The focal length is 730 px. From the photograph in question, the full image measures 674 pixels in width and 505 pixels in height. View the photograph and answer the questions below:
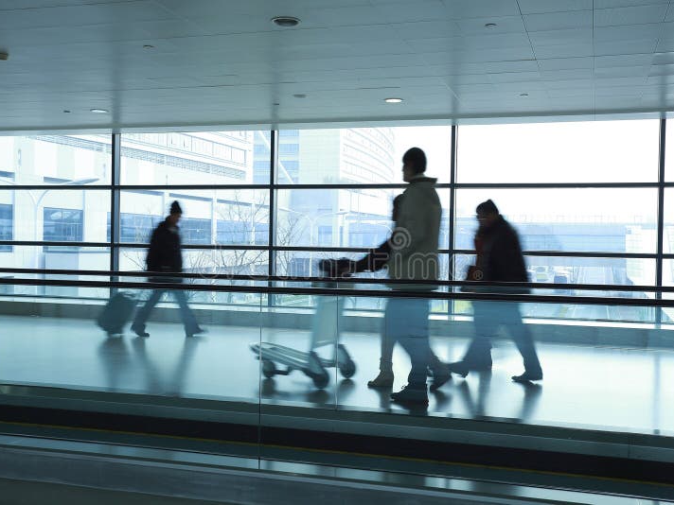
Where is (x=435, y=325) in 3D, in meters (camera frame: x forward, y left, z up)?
(3.86, -0.53, -0.39)

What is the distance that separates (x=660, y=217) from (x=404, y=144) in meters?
3.62

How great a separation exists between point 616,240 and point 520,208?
135cm

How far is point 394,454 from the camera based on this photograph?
392 centimetres

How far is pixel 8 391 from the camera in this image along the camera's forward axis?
463 centimetres

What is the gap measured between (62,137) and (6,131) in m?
0.92

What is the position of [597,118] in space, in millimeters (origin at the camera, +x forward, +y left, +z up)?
(9697, -3485, 1790)

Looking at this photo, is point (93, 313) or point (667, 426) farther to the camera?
point (93, 313)

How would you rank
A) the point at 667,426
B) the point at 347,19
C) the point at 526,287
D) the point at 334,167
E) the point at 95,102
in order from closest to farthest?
the point at 667,426 → the point at 526,287 → the point at 347,19 → the point at 95,102 → the point at 334,167

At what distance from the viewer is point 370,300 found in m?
3.97

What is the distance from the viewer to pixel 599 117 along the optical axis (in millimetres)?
9604

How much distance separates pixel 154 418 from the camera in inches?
172

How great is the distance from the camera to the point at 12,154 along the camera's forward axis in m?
12.9

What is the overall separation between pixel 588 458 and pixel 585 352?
0.53 m

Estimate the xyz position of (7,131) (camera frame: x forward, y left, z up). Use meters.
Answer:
(12.05, 5.46, 2.00)

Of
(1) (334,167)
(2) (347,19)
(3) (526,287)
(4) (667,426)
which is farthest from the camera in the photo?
(1) (334,167)

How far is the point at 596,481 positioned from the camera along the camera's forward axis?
11.7ft

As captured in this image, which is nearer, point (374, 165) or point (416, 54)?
point (416, 54)

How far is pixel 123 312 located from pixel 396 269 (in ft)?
5.75

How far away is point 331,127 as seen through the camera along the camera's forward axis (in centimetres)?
1061

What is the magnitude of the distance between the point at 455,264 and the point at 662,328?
690 centimetres

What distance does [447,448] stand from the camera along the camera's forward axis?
150 inches

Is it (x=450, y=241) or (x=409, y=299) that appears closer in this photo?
(x=409, y=299)
